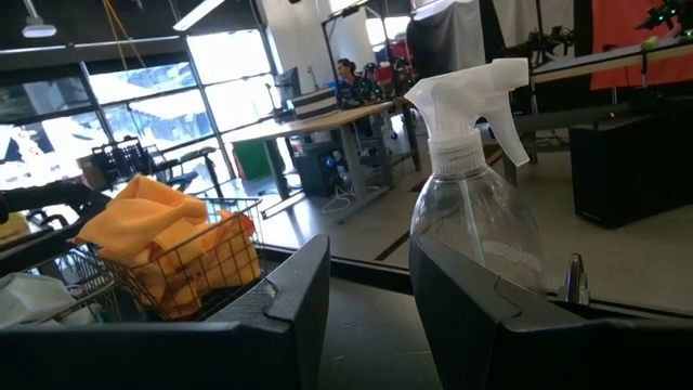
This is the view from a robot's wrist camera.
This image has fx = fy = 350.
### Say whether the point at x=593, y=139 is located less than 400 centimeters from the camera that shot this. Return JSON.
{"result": true}

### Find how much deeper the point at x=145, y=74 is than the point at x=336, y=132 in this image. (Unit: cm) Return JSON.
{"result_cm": 92}

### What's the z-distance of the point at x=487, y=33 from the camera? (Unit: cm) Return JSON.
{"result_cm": 407}

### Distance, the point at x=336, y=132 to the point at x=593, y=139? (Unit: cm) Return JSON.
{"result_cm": 225}

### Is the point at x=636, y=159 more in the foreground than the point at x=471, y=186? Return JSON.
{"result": false}

